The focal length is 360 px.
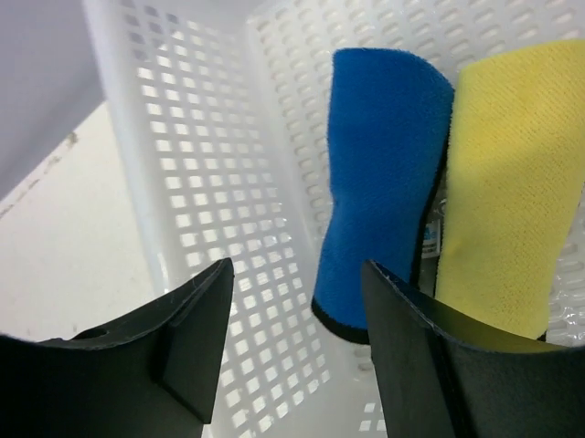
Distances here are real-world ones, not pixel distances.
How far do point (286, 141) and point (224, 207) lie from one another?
0.075m

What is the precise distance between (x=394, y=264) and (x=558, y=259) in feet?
0.293

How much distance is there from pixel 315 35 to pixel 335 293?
0.173m

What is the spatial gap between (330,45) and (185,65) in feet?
0.313

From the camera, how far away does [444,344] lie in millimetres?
67

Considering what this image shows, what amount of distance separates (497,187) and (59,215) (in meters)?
0.408

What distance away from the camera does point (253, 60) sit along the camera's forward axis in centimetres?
25.8

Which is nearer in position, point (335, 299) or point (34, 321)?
point (335, 299)

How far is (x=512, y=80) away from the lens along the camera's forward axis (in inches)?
6.02

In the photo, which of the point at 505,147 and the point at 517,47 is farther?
the point at 517,47

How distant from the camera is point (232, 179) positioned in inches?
8.58

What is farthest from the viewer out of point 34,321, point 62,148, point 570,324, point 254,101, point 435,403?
point 34,321

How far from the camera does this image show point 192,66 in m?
0.217

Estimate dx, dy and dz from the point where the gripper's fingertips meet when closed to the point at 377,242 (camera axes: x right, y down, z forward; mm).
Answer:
(41, -9, 35)

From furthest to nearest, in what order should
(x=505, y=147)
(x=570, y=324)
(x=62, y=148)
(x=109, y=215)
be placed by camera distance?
(x=62, y=148)
(x=109, y=215)
(x=570, y=324)
(x=505, y=147)

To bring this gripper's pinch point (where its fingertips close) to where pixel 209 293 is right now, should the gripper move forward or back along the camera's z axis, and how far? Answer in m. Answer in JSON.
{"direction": "back", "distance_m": 0.039}

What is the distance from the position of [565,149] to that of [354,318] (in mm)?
124

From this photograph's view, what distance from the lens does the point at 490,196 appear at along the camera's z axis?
16.1 centimetres

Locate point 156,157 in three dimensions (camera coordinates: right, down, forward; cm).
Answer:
(-7.4, -3.5, 18.4)

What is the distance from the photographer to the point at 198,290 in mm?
105

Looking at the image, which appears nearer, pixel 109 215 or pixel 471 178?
pixel 471 178

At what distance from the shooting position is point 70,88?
1.014 feet

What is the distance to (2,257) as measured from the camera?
433 mm

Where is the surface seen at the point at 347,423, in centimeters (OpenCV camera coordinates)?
(3.2, 13.2, 23.6)

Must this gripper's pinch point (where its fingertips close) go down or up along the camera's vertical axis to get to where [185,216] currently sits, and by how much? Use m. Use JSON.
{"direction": "up", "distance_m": 0.022}

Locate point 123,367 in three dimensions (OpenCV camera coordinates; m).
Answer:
(-0.029, 0.023, 0.058)

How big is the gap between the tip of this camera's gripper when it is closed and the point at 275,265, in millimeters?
78
